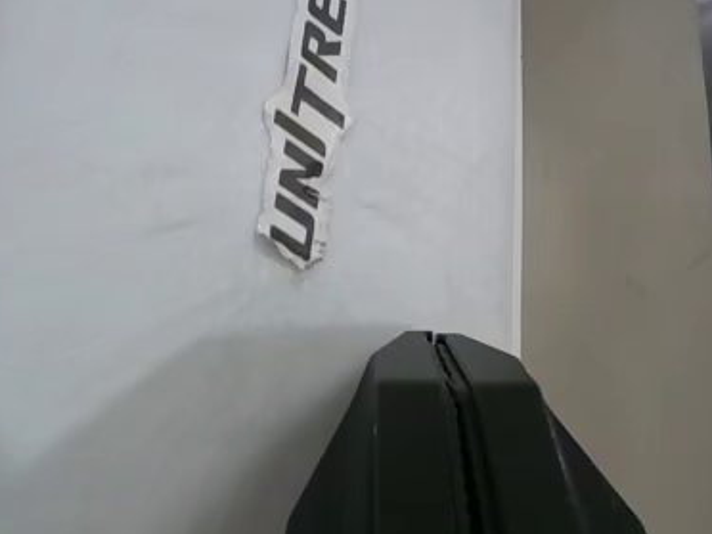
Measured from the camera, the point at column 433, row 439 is 6.7 cm away.
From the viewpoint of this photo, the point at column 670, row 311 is 15.8 cm away.
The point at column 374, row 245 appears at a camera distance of 10.5 cm.
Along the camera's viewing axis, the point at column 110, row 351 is 8.2 cm out.
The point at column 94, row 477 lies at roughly 7.7 cm from the camera.
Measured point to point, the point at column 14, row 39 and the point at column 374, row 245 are 5.0 cm apart.
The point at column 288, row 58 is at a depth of 10.6 cm.
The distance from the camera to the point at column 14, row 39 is 8.7 cm.
